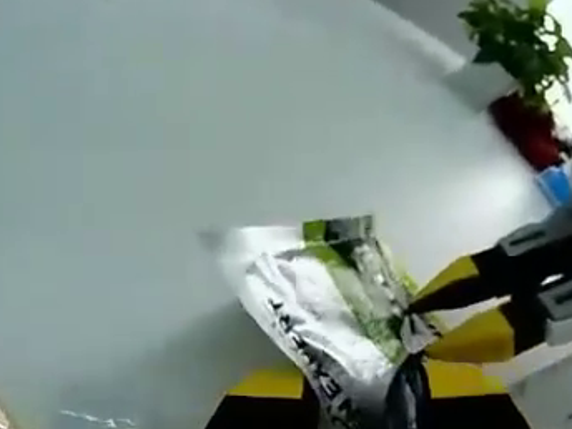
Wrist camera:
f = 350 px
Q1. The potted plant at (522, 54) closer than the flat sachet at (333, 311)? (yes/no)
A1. No

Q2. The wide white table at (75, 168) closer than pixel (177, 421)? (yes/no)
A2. No

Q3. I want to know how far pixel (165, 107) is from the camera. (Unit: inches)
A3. Estimated at 8.1 in.

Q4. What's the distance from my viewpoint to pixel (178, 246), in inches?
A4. 6.1 in or so.

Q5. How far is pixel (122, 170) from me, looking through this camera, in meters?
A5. The depth is 0.164 m.

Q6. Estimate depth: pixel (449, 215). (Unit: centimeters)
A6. Approximately 30.3 cm.

